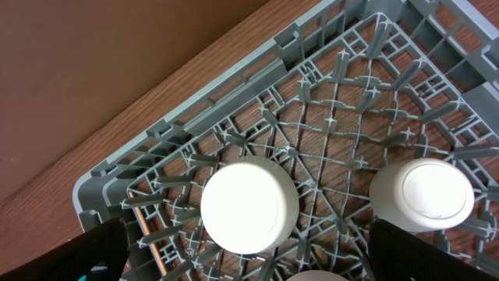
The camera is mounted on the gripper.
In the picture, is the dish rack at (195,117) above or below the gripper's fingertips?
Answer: above
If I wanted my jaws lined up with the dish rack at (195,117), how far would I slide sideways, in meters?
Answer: 0.072 meters to the left
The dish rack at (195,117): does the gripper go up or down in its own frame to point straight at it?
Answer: down
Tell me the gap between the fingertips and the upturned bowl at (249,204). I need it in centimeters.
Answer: approximately 18.0 centimeters
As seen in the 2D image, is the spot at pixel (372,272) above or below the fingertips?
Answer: below
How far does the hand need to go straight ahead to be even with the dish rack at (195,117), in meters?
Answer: approximately 0.251 meters
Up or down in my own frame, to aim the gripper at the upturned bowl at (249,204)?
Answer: down
